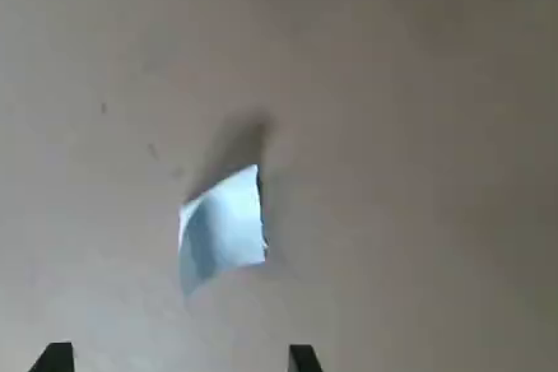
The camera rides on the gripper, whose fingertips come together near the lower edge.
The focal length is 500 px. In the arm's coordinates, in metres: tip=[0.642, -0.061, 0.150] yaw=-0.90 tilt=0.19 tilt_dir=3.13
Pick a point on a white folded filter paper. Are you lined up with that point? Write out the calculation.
White folded filter paper: at (223, 227)
Spot straight below the gripper: (225, 218)
Gap right in the picture ≈ -0.001 m
Gap up in the picture ≈ -0.006 m
Picture right, in the arm's axes = (cos(yaw), sin(yaw)) = (cos(-0.90), sin(-0.90)) = (0.622, -0.783)
Picture up, in the arm's axes = (-sin(yaw), cos(yaw)) = (0.783, 0.622)
Move = gap right × picture right + gap up × picture up = -0.001 × (0.622, -0.783) + (-0.006) × (0.783, 0.622) = (-0.005, -0.003) m
Goal = tip + move = (0.642, -0.061) + (-0.005, -0.003) = (0.637, -0.064) m
Length of the move = √((-0.005)² + (-0.003)²) = 0.006 m
Lined up (within 0.02 m)? 0.006 < 0.02, so yes
